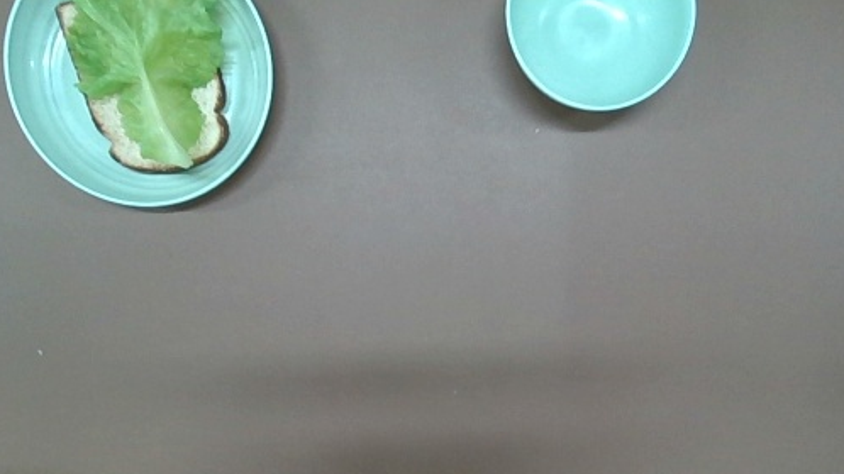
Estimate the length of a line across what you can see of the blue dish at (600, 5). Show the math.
Physical span ≈ 13.4 cm
Opposite edges: (505, 14), (695, 14)
Span in pixels = 695 − 505 = 190 px
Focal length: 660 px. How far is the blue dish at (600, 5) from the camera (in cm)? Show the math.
Distance = focal length × physical span / span in pixels = 660 × 13.4 / 190 = 46.5 cm
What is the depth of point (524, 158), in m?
0.520
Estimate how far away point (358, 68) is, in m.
0.509
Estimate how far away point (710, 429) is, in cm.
55.5
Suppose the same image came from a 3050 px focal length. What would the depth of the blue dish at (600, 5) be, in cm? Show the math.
Distance = focal length × physical span / span in pixels = 3050 × 13.4 / 190 = 215.1 cm
